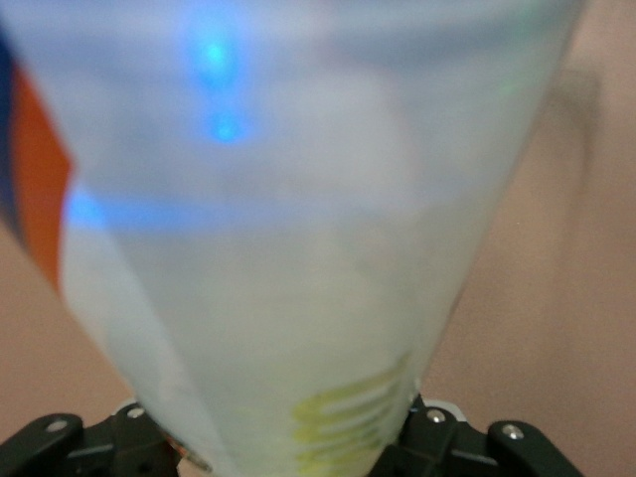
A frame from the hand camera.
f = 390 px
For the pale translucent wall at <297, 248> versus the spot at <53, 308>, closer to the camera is the pale translucent wall at <297, 248>.
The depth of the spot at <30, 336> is 22.5 cm.
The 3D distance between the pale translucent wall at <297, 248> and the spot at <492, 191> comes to 19.4 cm.
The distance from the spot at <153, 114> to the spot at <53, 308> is 15.1 cm.
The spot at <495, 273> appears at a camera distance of 25.9 cm.
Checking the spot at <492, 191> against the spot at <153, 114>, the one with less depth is the spot at <153, 114>.
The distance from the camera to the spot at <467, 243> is 26.7 cm.
